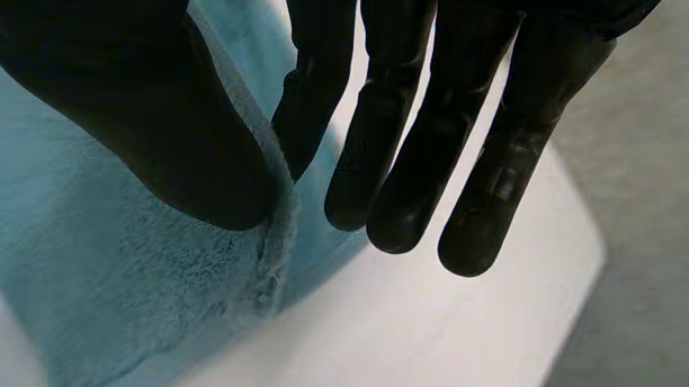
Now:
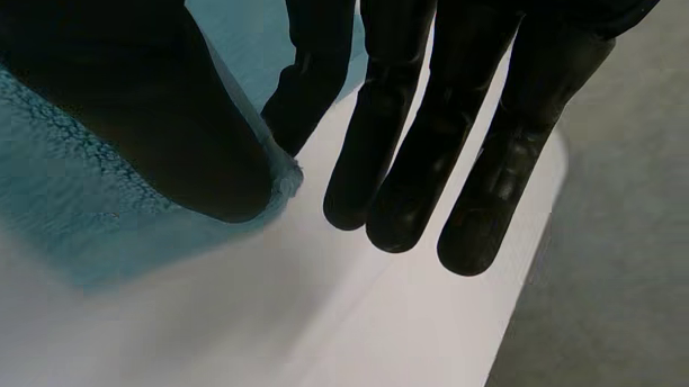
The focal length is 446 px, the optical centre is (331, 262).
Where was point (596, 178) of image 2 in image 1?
[635, 271]
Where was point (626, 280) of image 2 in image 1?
[668, 374]
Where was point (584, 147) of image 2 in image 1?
[623, 241]
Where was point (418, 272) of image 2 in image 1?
[431, 379]
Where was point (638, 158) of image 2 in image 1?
[679, 257]
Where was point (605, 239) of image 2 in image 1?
[645, 330]
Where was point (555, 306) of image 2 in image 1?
out of view
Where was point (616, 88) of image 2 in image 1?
[655, 190]
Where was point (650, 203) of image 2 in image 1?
out of view
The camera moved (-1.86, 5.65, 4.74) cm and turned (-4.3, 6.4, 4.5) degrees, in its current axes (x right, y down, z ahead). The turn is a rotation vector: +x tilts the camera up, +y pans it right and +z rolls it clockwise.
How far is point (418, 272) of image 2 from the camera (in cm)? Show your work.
Same point in image 1: (431, 379)
Lens distortion: small
Without the rotation = (431, 379) rotated by (4.3, -6.4, -4.5) degrees = (386, 336)
Shift in y = 336 − 272 = 64 px
Pixels from centre = 336 − 262 = 74 px
Depth = (focal length × move down − pixels from centre × move ahead) / shift = (446 × 5.65 − 74 × 4.74) / 64 = (2519.9 − 350.76) / 64 = 2169.14 / 64 = 33.9 cm
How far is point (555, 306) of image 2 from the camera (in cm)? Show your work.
Same point in image 1: out of view, so can't triangulate
Estimated depth ≈ 84.7 cm
